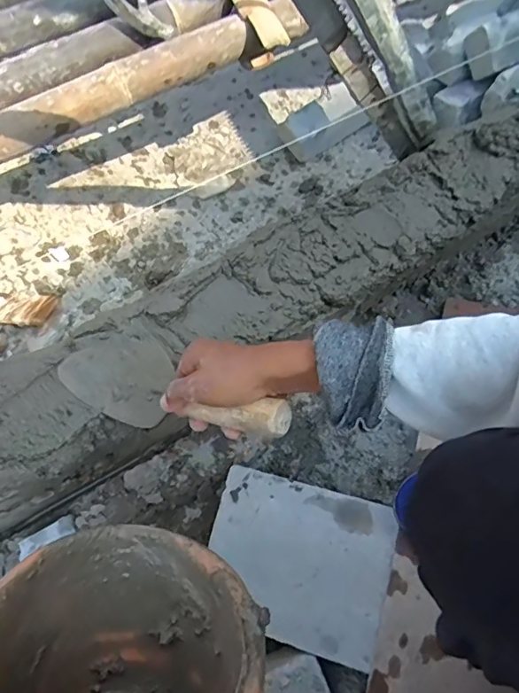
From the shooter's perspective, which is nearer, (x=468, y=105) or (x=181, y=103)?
(x=468, y=105)

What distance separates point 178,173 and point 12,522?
0.702 m

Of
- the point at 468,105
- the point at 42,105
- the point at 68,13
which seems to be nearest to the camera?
the point at 42,105

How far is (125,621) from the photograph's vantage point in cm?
53.2

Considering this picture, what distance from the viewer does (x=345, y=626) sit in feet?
2.056

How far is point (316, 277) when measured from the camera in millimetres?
613

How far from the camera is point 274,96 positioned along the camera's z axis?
1.049m

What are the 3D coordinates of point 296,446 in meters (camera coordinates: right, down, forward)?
(0.057, 0.155, 0.767)

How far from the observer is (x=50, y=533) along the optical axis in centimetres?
68.5

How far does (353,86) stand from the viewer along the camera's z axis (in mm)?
542

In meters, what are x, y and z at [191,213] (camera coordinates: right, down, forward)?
(-0.133, -0.262, 0.969)

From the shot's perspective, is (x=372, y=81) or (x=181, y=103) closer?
(x=372, y=81)

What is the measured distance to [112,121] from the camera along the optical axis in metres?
1.056

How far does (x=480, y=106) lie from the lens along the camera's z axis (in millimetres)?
854

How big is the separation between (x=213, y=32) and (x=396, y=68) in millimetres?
340

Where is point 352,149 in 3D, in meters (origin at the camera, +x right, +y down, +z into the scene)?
(0.185, -0.394, 0.986)

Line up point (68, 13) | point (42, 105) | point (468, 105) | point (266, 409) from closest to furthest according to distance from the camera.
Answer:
point (266, 409)
point (42, 105)
point (68, 13)
point (468, 105)

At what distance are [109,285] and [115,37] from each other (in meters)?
0.388

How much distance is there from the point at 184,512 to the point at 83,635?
0.905 ft

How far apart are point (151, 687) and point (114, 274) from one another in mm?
642

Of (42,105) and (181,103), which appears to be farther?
(181,103)

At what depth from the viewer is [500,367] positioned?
0.360m

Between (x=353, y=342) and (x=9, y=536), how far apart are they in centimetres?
60.3
